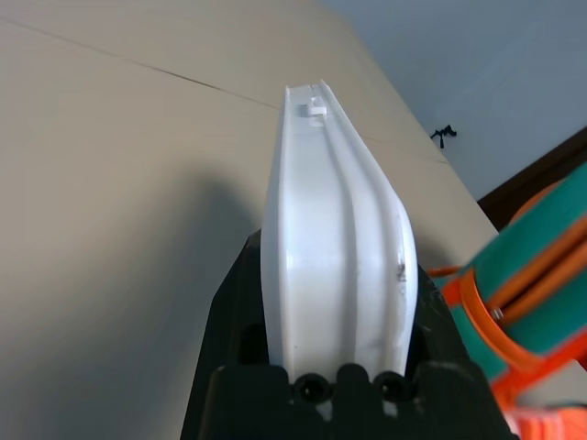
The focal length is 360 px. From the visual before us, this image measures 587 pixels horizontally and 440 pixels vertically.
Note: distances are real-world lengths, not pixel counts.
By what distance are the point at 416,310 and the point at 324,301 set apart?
2.2cm

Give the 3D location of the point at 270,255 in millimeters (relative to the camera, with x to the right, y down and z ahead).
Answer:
(-5, 7, 79)

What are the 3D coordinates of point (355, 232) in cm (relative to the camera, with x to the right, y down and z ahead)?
(1.3, 0.2, 7.7)

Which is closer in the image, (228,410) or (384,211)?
(228,410)

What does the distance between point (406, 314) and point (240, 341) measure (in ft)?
0.111

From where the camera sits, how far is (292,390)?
61 millimetres

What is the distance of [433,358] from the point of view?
0.069m

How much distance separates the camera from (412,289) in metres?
0.073

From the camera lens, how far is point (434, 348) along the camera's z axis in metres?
0.071

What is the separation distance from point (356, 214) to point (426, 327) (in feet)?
0.092

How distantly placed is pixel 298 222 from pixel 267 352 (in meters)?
0.029

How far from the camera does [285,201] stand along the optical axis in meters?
0.082

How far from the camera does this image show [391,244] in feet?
0.245

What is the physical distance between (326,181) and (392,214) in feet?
0.061

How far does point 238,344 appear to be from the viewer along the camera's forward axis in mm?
73

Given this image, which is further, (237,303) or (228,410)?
(237,303)

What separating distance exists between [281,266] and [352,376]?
2.5 centimetres

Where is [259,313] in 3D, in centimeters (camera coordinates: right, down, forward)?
(-0.8, 2.0, 7.9)

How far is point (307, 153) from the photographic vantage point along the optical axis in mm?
98

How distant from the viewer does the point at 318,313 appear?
0.072 m
